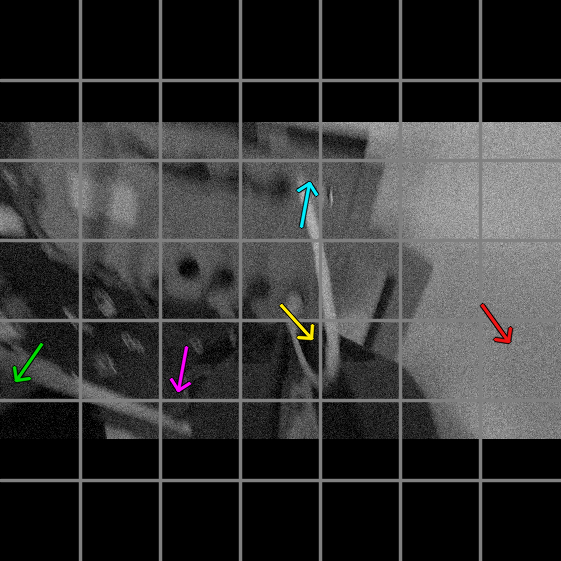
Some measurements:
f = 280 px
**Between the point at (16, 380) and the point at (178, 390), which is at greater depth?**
The point at (16, 380)

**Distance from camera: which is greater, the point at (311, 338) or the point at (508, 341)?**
The point at (508, 341)

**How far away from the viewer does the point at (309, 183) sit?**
Around 140 mm

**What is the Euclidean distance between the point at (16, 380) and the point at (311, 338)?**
Around 550 mm

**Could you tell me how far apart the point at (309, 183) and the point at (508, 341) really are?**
Around 212 mm

